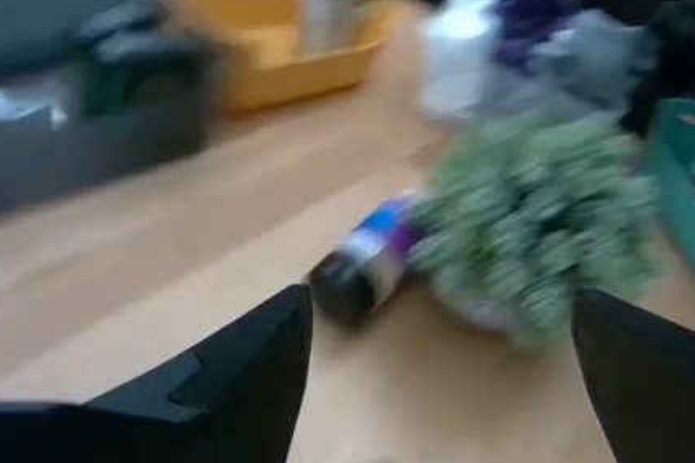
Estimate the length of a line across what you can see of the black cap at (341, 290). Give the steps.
Real size ≈ 4.7 cm
Endpoints: (325, 257), (359, 325)
Size in pixels = √((359 - 325)² + (325 - 257)²) = 76 px
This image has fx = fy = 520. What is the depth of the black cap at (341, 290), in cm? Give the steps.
Distance = focal length × real size / size in pixels = 520 × 4.7 / 76 = 32.2 cm
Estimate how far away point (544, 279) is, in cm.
26.5
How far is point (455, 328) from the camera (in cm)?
36.1
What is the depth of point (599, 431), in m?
0.336
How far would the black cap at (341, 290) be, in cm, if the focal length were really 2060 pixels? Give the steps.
Distance = focal length × real size / size in pixels = 2060 × 4.7 / 76 = 127.4 cm
